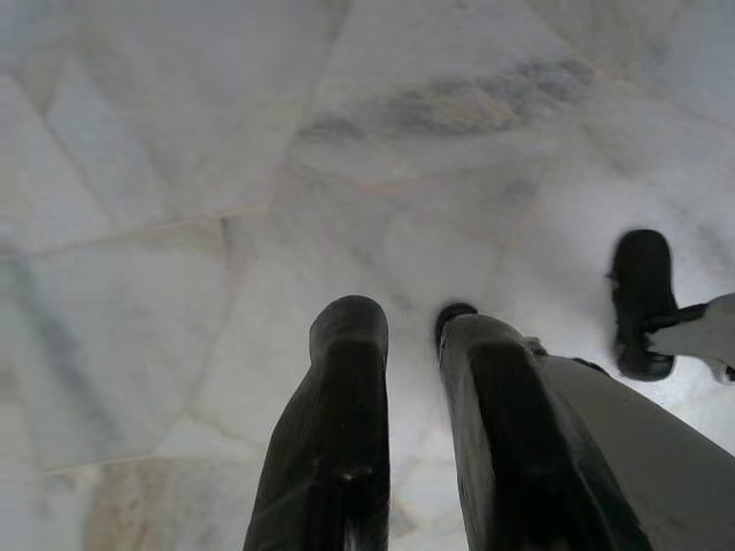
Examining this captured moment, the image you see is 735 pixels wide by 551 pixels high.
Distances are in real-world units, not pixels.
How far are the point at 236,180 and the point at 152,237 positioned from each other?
144 mm

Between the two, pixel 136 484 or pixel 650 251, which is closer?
pixel 650 251

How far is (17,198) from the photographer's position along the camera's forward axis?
65.8cm

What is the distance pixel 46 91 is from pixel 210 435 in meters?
0.545

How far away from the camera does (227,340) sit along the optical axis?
649mm

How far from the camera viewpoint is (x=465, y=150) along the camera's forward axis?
0.610 metres

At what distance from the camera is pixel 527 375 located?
0.229 ft

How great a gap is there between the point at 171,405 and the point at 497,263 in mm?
499

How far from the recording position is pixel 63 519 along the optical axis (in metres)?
0.683

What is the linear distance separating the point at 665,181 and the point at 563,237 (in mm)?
148

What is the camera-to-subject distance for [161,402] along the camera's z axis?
65.9 centimetres

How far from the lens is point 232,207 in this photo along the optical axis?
2.084 feet

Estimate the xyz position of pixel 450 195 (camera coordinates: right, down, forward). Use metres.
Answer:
(0.106, -0.106, 0.615)

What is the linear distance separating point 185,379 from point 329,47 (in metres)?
0.499

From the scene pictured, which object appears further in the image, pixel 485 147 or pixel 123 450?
pixel 123 450

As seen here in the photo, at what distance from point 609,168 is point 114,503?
0.840 metres

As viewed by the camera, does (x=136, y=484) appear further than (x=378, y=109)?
Yes

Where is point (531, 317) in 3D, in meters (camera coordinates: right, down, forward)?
(0.215, 0.057, 0.620)

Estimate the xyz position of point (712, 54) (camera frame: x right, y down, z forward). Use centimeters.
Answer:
(43.3, -28.0, 58.2)

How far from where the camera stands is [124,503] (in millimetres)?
675

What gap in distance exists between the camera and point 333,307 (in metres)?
0.102
